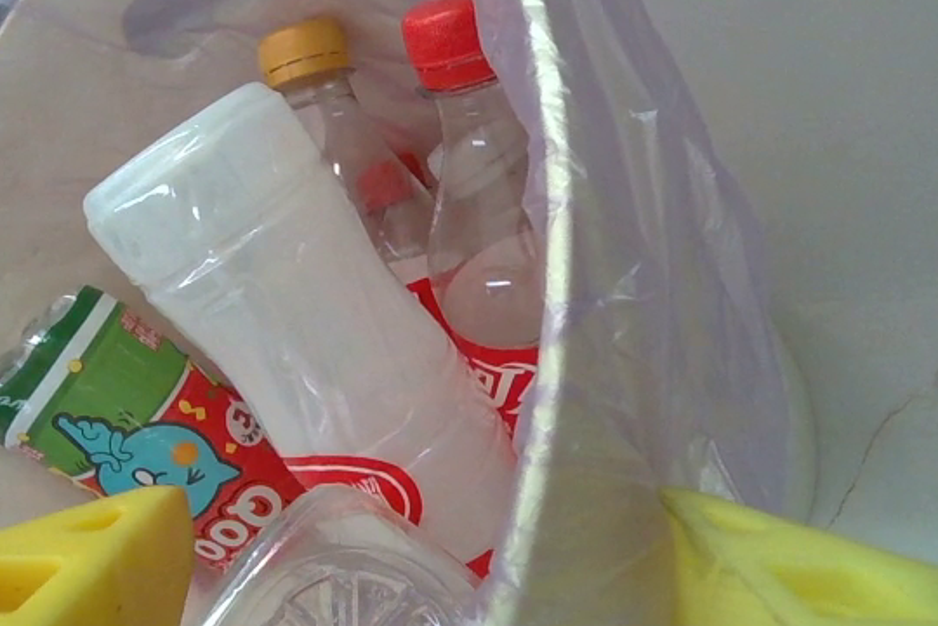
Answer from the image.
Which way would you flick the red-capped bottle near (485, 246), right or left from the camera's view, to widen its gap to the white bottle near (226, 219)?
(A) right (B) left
(A)
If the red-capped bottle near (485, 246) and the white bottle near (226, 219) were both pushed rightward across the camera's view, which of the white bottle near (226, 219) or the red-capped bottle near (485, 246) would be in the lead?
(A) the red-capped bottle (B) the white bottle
(A)
